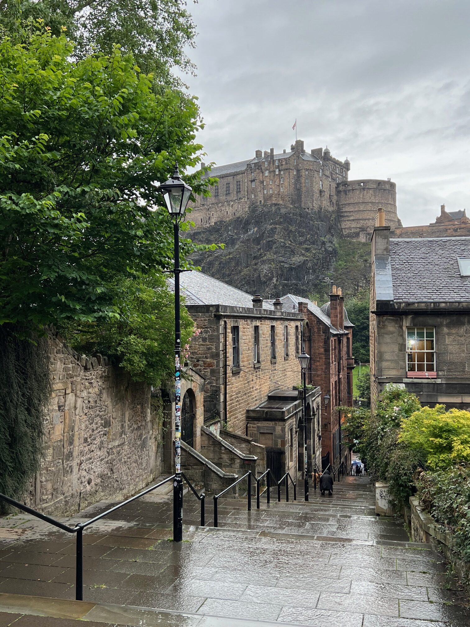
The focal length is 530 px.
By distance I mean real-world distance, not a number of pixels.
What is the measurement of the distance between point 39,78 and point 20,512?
702 cm

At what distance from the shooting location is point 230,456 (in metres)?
17.2

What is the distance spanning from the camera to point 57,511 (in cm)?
967

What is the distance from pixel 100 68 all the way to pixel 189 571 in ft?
25.2

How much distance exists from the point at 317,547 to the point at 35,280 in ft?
19.4

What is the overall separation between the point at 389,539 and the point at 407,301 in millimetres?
10977

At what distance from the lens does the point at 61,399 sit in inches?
387

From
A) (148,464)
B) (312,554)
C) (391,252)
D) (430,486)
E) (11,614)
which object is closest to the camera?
(11,614)

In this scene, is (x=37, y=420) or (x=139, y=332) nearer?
(x=37, y=420)

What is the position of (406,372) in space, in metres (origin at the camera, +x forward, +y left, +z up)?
(18.83, -6.12, -2.11)

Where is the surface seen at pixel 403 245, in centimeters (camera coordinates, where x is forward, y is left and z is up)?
(2177, -696, 280)

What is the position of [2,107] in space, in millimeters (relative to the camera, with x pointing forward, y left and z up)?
(7895, 3489, 3088)

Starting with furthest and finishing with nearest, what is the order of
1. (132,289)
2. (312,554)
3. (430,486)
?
(132,289)
(430,486)
(312,554)

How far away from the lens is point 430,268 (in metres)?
20.3

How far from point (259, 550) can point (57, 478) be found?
4.49 meters

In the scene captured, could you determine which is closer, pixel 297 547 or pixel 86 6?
pixel 297 547

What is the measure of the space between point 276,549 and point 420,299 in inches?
545

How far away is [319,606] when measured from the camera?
17.1ft

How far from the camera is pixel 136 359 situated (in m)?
11.6

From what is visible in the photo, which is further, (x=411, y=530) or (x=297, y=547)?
(x=411, y=530)

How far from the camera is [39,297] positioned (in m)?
8.60

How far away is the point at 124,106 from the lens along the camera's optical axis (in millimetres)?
9234

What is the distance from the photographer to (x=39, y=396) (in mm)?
9070
